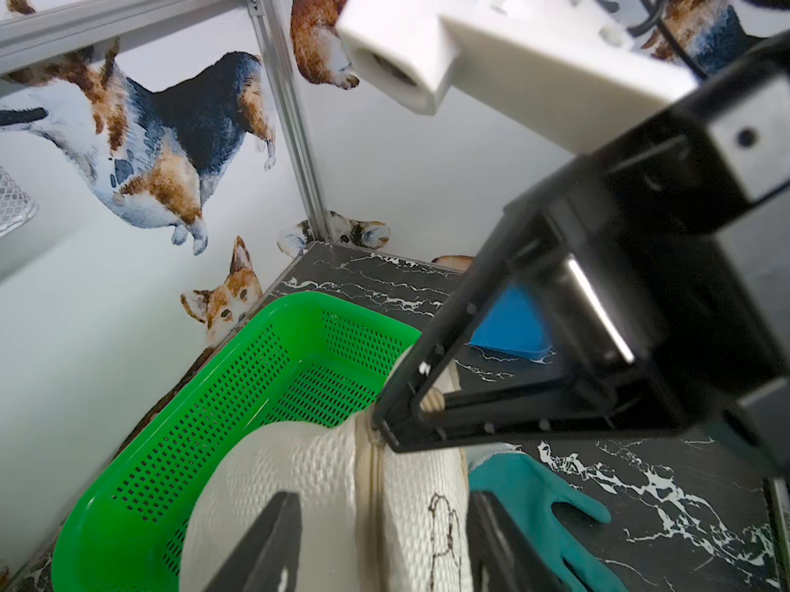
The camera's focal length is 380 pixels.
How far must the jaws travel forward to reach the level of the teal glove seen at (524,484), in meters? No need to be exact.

It's 0.22m.

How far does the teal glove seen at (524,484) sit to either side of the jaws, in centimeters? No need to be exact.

Close to 15cm to the right.

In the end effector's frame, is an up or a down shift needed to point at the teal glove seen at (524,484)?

Move down.

